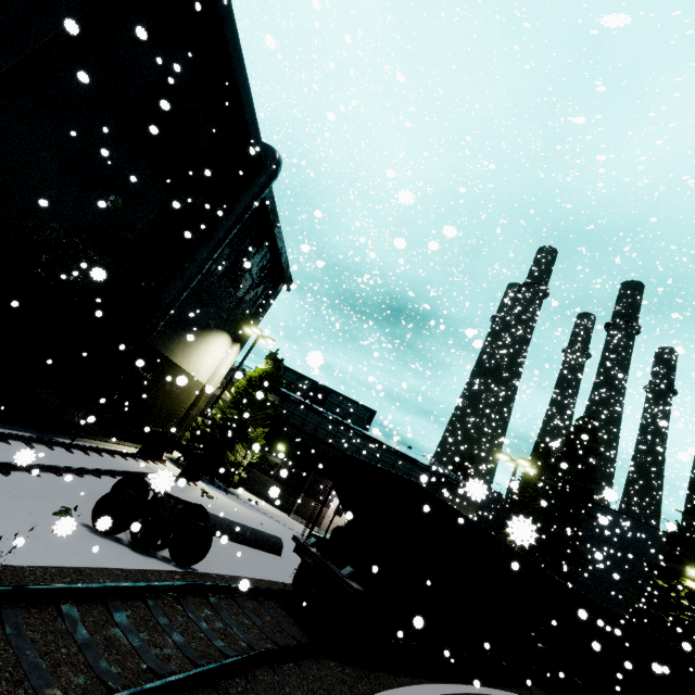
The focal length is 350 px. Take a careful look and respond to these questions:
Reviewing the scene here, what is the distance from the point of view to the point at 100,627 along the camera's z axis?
17.0 ft

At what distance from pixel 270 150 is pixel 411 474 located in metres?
23.3

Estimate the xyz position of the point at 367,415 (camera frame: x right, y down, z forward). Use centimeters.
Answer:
(180, 607, 3109)

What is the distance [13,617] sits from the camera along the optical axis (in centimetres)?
446

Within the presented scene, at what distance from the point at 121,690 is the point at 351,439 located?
23561mm

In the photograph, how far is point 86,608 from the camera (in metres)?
5.37

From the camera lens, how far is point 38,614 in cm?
479

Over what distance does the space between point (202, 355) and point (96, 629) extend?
19.1 meters

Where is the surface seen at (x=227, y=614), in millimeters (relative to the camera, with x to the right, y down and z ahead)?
(-2563, 5694, 7422)

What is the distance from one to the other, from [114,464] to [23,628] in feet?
35.6

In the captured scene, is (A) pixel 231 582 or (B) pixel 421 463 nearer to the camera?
(A) pixel 231 582

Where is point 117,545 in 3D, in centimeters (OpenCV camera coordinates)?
(-531, 458, 803)

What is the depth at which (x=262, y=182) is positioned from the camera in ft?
56.7

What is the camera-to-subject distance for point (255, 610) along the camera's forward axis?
823 cm

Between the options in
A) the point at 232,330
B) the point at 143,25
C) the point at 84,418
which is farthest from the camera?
the point at 232,330

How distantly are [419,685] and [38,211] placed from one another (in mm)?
17398

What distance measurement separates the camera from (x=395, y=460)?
2686cm

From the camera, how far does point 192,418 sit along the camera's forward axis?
24.5m

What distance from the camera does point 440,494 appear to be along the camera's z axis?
25922 millimetres

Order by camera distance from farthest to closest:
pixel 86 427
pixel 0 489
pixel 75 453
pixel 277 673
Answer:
pixel 86 427
pixel 75 453
pixel 0 489
pixel 277 673

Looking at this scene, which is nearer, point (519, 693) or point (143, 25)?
point (143, 25)

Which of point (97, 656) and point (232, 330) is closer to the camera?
point (97, 656)

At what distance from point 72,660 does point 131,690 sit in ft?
3.25
